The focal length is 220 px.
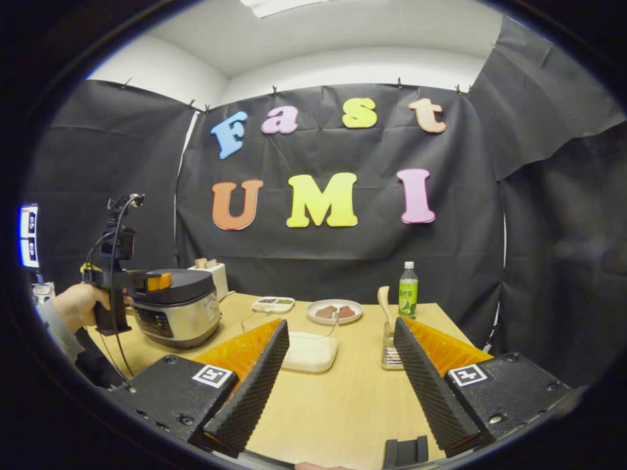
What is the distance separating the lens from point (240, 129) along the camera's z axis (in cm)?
108.4

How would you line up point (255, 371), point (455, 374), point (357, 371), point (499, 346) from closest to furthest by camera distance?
point (455, 374)
point (255, 371)
point (357, 371)
point (499, 346)

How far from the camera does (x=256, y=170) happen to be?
1077mm

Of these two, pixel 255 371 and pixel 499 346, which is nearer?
pixel 255 371

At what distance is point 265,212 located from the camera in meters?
1.057

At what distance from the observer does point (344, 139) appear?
984mm

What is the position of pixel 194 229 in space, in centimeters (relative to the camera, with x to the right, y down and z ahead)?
(-66.8, -3.8, 107.3)

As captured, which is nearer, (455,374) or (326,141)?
(455,374)

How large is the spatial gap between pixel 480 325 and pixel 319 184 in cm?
115.4

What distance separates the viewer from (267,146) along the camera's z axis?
1066 millimetres

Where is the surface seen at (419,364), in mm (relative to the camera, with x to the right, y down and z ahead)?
(51, 75, 80)

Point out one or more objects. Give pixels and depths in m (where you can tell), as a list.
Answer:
- small dish (273, 303): 0.787 m
- green bottle (407, 290): 0.597 m
- rice cooker (177, 313): 0.360 m
- wire chopstick holder (390, 350)
- wooden table (338, 401)
- white toaster (210, 270)

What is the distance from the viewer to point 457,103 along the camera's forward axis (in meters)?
0.777

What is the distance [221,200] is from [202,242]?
27.8 cm

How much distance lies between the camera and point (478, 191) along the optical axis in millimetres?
764

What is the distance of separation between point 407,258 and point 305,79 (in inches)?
52.96

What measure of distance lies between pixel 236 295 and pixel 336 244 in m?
0.542

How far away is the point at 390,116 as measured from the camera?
920 millimetres
